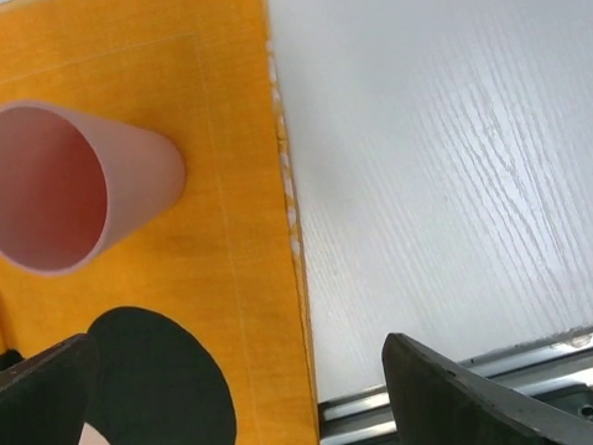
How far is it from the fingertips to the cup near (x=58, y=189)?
It measures 20.7cm.
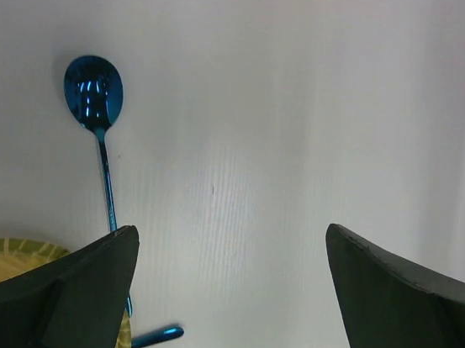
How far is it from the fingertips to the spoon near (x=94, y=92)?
It measures 15.8cm.
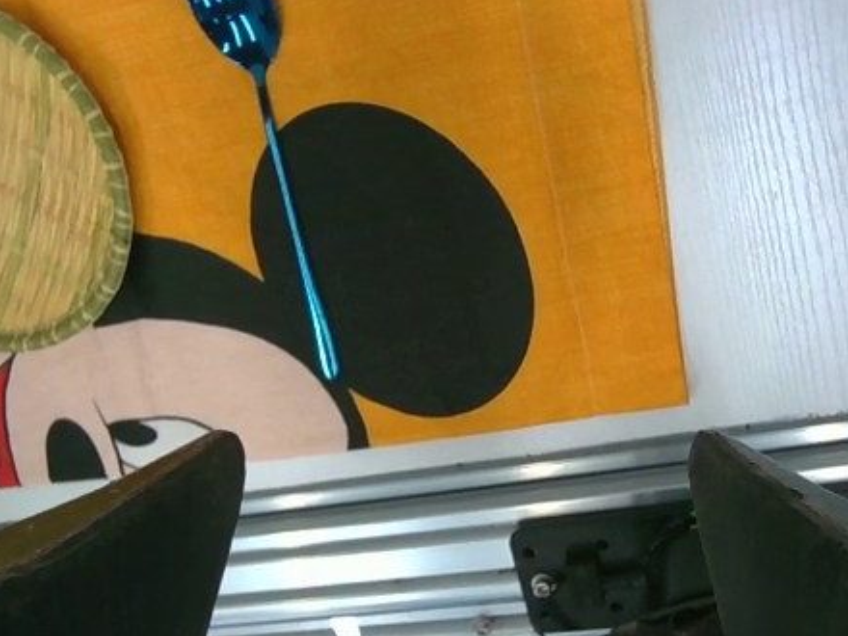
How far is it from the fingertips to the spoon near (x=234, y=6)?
It measures 26.1cm.
